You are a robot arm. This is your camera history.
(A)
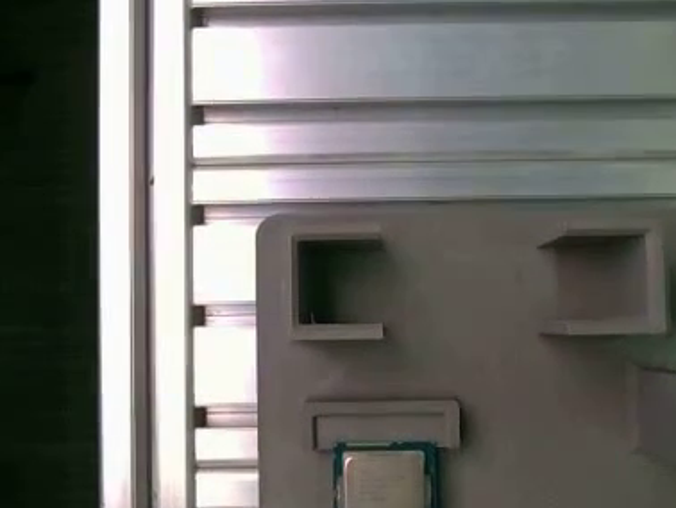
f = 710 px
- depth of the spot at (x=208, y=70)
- around 0.290 meters
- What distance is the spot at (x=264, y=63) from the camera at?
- around 0.290 meters
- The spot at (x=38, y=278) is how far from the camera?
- around 1.146 meters
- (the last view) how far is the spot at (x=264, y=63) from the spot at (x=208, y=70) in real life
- around 0.023 meters
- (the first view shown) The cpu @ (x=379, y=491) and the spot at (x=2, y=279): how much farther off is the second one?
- around 0.896 meters
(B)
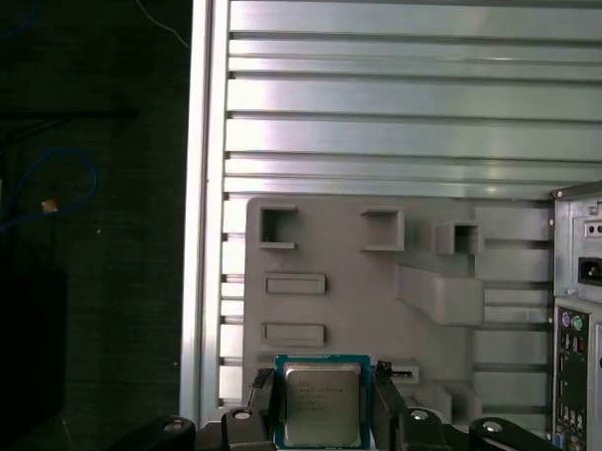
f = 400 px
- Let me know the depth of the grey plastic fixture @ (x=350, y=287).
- around 0.373 meters
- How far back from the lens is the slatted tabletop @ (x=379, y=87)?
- around 0.388 meters
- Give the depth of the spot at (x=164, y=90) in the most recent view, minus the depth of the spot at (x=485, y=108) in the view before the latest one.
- 0.967 meters
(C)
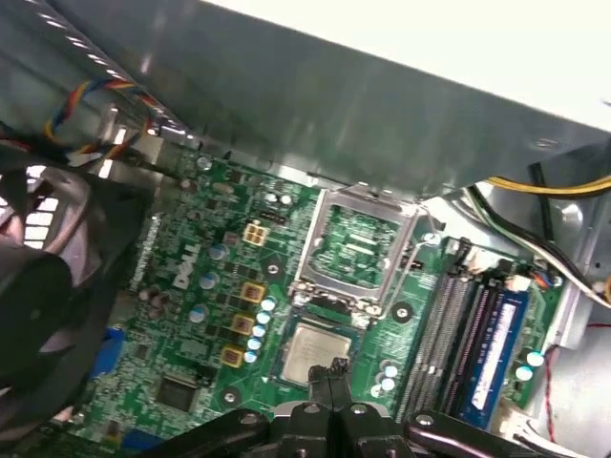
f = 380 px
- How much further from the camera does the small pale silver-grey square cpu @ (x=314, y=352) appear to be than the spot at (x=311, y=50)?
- around 0.128 meters
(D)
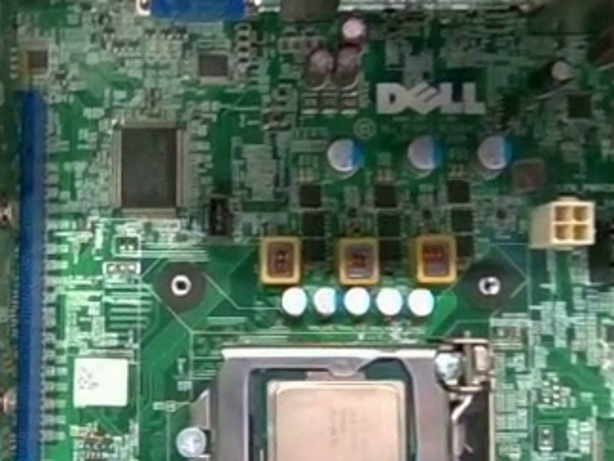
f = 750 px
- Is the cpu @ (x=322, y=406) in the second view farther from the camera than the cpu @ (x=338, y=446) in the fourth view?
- no
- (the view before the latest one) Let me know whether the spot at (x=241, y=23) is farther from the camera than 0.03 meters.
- yes
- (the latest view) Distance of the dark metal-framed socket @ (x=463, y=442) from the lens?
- around 0.182 meters
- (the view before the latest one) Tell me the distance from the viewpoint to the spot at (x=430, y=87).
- around 0.075 meters
